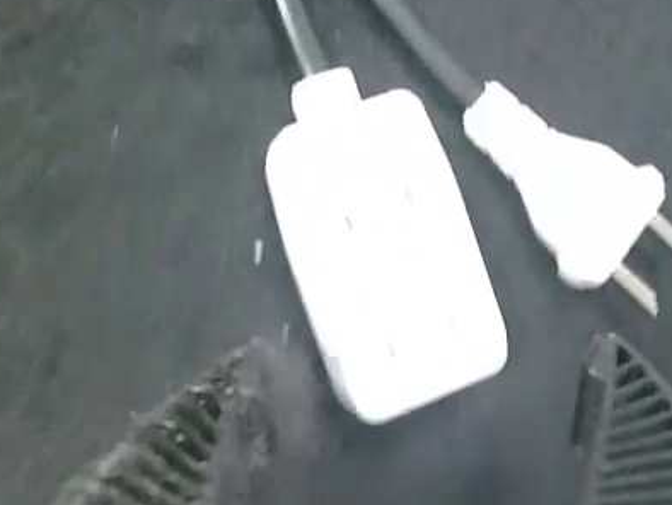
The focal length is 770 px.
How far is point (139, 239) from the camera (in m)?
0.144
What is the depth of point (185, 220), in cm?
14.5
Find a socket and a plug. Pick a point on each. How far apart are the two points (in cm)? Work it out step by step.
Socket: at (382, 249), depth ≈ 13.7 cm
Plug: at (570, 207), depth ≈ 15.2 cm
Gap across the image ≈ 3.8 cm
Depth gap = 15.2 − 13.7 = 1.5 cm
Straight-line distance = √(gap across the image² + depth gap²) = √(3.8² + 1.5²) = 4.1 cm
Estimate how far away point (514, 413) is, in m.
0.162
